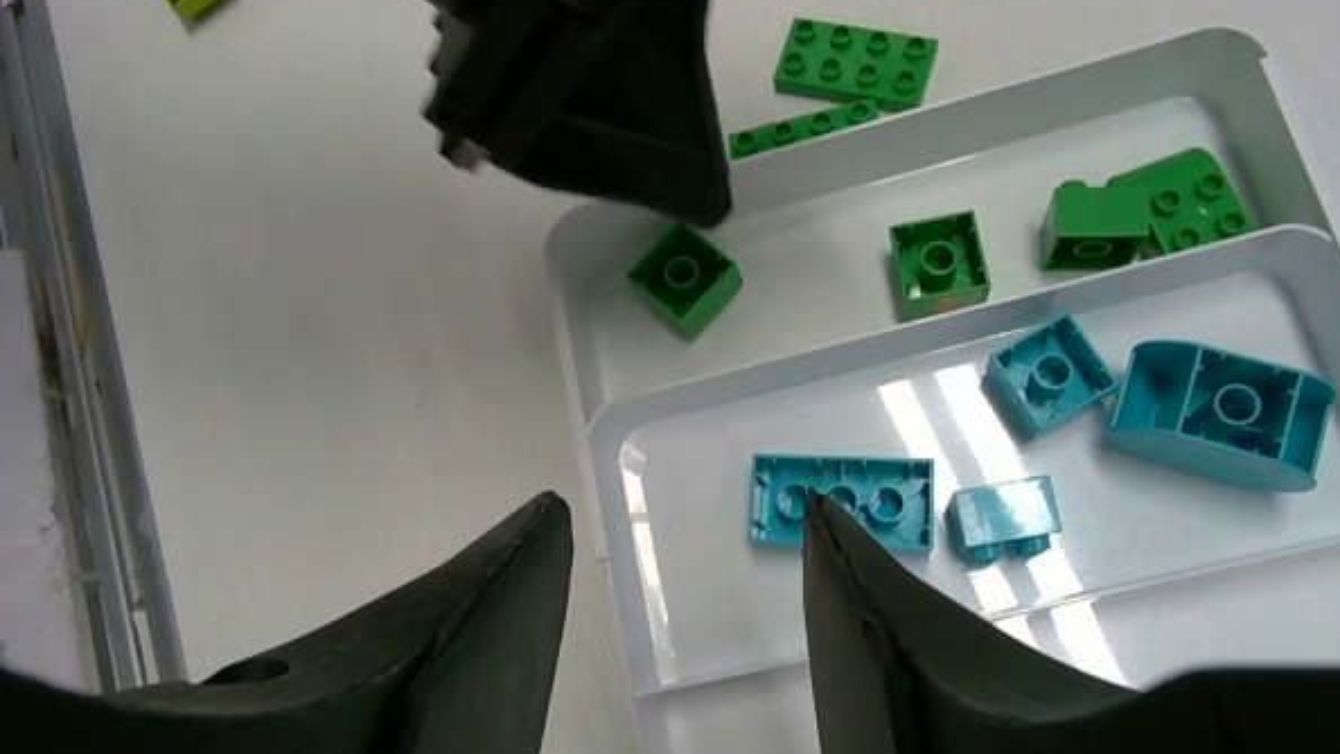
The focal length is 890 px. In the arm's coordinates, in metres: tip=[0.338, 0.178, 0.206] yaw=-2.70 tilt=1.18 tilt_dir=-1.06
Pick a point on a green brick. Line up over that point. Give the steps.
Green brick: pixel (840, 64)
Where the gripper would land: (787, 606)
Gap right in the image ≈ 0.026 m
Gap up in the image ≈ 0.220 m
Image right, in the arm's axes = (cos(yaw), sin(yaw)) = (cos(-2.70), sin(-2.70)) = (-0.904, -0.427)
Image up, in the arm's axes = (-sin(yaw), cos(yaw)) = (0.427, -0.904)
Move = gap right × image right + gap up × image up = 0.026 × (-0.904, -0.427) + 0.220 × (0.427, -0.904) = (0.070, -0.210) m
Target = tip + move = (0.338, 0.178) + (0.070, -0.210) = (0.408, -0.032) m
Distance to move = √(0.070² + (-0.210)²) = 0.221 m
Lined up to begin with (within 0.02 m)? 0.221 ≥ 0.02, so no
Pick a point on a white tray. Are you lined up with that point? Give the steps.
White tray: pixel (1176, 572)
Where the gripper would land: (787, 606)
Gap right in the image ≈ 0.136 m
Gap up in the image ≈ 0.009 m
Image right, in the arm's axes = (cos(yaw), sin(yaw)) = (cos(-2.70), sin(-2.70)) = (-0.904, -0.427)
Image up, in the arm's axes = (-sin(yaw), cos(yaw)) = (0.427, -0.904)
Move = gap right × image right + gap up × image up = 0.136 × (-0.904, -0.427) + 0.009 × (0.427, -0.904) = (-0.119, -0.066) m
Target = tip + move = (0.338, 0.178) + (-0.119, -0.066) = (0.219, 0.112) m
Distance to move = √((-0.119)² + (-0.066)²) = 0.136 m
Lined up (within 0.02 m)? 0.136 ≥ 0.02, so no
